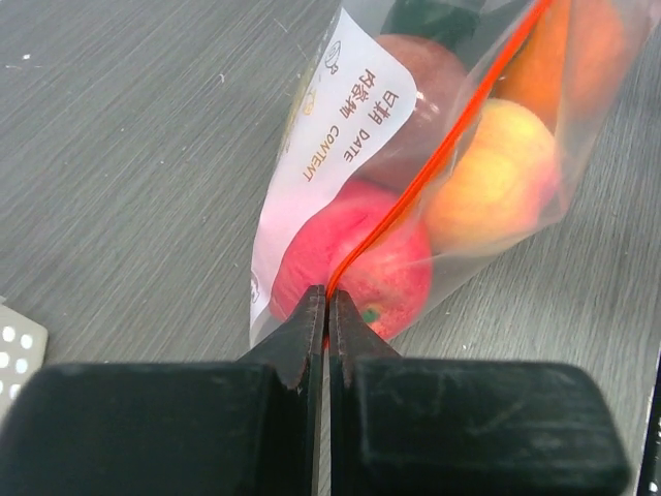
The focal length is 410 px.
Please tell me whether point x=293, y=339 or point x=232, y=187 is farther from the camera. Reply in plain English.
I'd go with point x=232, y=187.
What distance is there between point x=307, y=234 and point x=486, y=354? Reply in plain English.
It comes to 16.3 cm.
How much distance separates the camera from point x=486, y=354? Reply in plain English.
Point x=486, y=354 sits about 25.0 cm away.
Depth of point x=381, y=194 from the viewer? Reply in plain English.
Around 14.5 cm.
